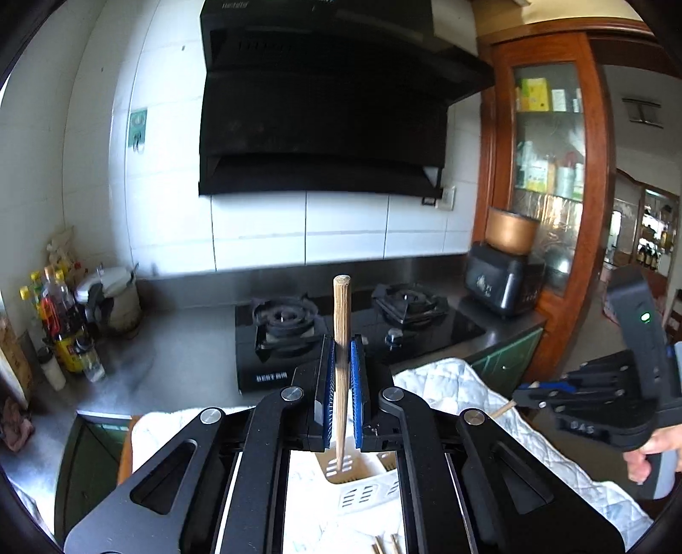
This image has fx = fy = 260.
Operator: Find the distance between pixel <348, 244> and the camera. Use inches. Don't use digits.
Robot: Forty inches.
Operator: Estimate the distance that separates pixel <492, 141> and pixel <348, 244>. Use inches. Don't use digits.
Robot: Thirty-five inches.
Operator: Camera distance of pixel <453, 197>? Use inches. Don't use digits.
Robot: Forty-four inches.
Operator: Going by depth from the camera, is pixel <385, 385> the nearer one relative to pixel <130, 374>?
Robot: Yes.
